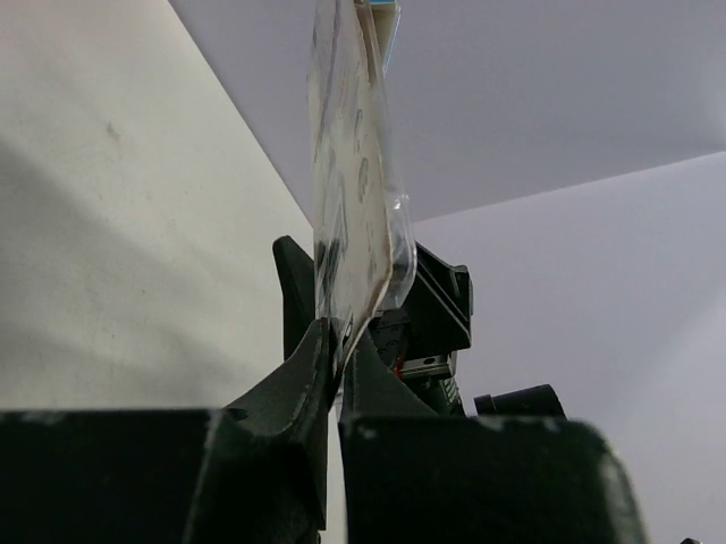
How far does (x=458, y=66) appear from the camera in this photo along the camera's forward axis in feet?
2.156

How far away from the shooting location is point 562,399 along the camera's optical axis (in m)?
0.821

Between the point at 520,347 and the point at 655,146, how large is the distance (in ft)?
1.600

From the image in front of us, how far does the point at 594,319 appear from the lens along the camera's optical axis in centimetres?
86.5

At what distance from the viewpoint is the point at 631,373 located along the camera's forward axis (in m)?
0.812

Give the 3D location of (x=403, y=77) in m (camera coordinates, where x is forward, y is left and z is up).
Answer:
(0.666, -0.064, 0.299)

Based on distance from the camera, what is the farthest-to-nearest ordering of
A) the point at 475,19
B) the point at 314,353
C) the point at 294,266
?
the point at 475,19
the point at 294,266
the point at 314,353

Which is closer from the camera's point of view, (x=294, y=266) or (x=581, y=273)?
(x=294, y=266)

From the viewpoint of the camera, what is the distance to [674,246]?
883 millimetres

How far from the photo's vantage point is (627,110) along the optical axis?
785mm

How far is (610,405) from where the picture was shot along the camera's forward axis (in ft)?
2.622

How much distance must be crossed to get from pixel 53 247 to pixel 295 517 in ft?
0.949

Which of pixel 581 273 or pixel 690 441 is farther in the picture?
pixel 581 273

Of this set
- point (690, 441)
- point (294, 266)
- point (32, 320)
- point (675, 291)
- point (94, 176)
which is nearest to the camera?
point (294, 266)

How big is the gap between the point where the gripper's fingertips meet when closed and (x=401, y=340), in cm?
11.7

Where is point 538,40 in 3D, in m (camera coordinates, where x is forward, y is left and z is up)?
(0.632, -0.254, 0.340)

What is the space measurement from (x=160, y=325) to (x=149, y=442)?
0.374 meters

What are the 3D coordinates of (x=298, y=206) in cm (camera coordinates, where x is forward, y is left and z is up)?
(93.1, 12.9, 14.7)

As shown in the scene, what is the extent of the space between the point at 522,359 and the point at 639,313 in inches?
9.40

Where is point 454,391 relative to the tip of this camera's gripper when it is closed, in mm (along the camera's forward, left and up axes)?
(128, -63, -54)

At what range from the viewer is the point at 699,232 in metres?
0.883

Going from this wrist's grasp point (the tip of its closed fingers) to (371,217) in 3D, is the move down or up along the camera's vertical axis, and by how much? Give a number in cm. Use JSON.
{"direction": "up", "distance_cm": 3.1}

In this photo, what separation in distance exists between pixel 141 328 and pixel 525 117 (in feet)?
2.283

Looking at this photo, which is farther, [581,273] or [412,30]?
[581,273]

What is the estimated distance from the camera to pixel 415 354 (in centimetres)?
26.3

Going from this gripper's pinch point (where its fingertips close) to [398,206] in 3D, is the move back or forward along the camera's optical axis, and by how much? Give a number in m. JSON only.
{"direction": "back", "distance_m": 0.058}

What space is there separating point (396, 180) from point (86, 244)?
0.295 m
